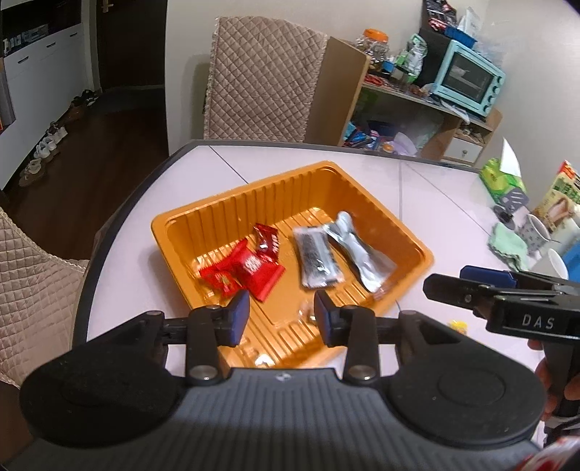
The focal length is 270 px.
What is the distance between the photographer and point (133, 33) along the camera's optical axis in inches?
69.37

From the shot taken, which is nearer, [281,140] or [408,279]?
[408,279]

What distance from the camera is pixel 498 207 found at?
57.1cm

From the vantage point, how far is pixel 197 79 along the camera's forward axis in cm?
108.1

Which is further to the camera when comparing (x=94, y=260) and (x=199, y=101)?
(x=199, y=101)

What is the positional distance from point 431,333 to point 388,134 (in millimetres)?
1309

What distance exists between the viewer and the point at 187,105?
1181 millimetres

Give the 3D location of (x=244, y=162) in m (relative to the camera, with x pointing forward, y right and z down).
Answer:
(0.464, -0.069, -0.117)

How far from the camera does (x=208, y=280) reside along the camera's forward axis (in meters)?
0.284

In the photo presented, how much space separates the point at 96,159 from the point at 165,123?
0.610m

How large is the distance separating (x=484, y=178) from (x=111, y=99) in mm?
2942

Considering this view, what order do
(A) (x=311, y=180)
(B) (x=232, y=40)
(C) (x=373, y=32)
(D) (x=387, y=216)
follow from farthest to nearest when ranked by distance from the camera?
(C) (x=373, y=32)
(B) (x=232, y=40)
(A) (x=311, y=180)
(D) (x=387, y=216)

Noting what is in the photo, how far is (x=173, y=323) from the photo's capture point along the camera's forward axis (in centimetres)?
9.1

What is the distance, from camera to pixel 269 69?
2.959 ft

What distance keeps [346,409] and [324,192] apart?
0.369 metres

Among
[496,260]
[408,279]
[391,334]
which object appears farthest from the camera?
[496,260]

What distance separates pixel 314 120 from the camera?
4.109 feet

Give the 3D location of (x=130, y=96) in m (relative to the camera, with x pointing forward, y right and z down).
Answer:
(2.105, -1.501, -1.307)

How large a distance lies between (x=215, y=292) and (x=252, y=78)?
90.1 centimetres

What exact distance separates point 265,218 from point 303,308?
0.425ft

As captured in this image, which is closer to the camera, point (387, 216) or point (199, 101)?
point (387, 216)

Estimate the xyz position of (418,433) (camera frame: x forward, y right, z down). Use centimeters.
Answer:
(3.7, 2.7, 4.0)

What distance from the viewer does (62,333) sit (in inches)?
18.08
